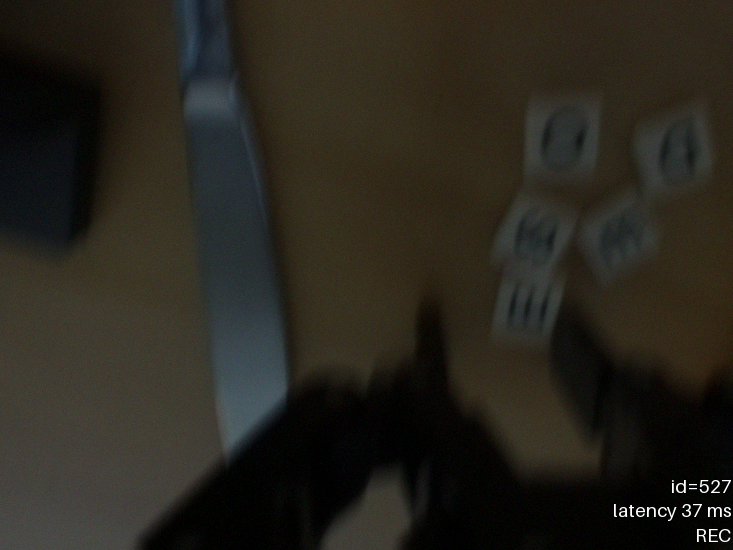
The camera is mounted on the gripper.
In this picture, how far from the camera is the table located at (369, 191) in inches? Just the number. 6.0
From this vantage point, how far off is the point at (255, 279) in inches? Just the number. 6.2
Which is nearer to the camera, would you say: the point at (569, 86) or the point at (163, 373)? point at (569, 86)
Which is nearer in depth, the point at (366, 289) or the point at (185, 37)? point at (185, 37)
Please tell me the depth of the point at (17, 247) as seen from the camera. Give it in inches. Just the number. 6.3
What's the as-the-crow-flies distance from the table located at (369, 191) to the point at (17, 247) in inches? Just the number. 3.9
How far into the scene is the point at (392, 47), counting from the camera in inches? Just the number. 5.5
